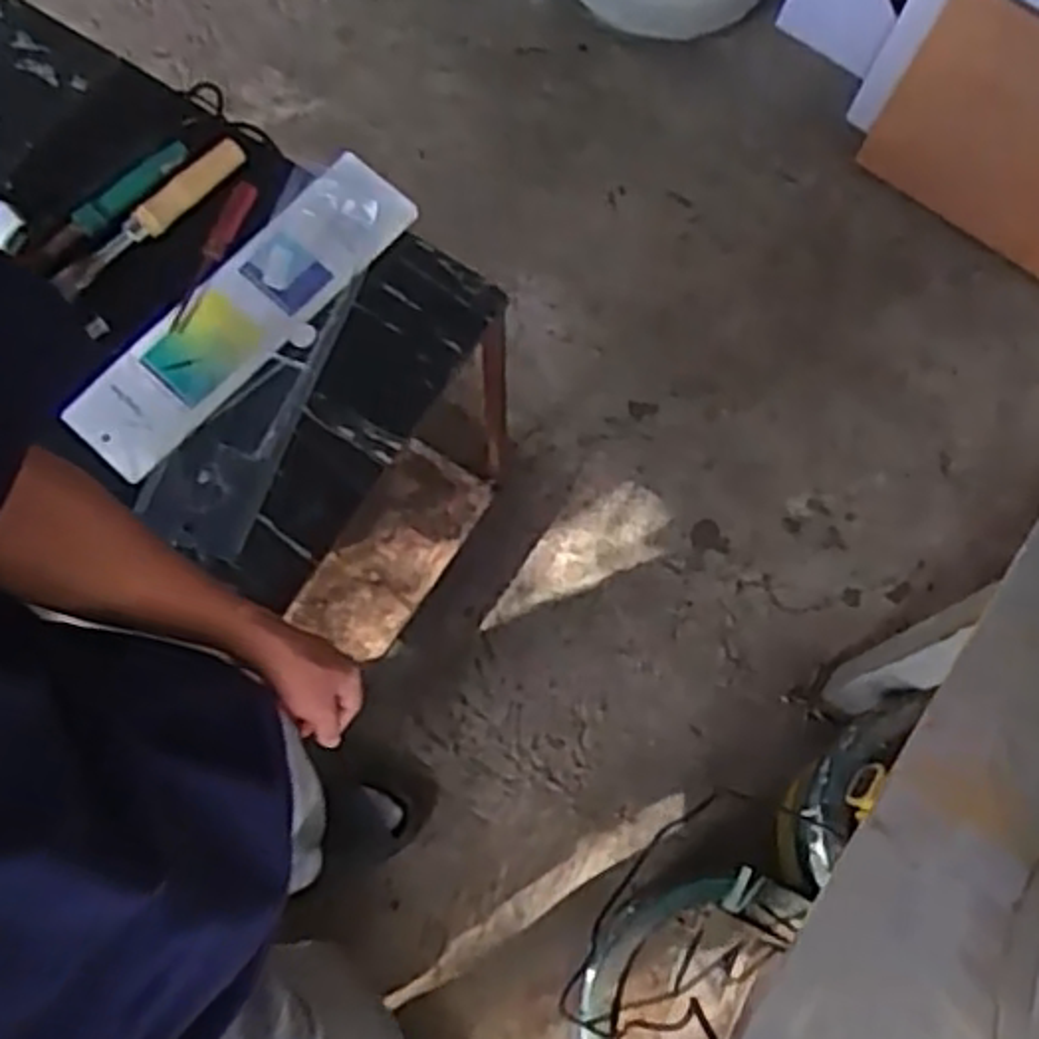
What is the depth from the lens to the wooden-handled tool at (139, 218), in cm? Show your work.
Edge pixels: (61, 294), (239, 144)
Real size across the view ~ 23.2 cm
Apparent size = sqrt((239 - 61)**2 + (294 - 144)**2) = 233 px
Focal length ~ 1100 px
Depth = focal length * real size / apparent size = 1100 * 23.2 / 233 = 109.5 cm
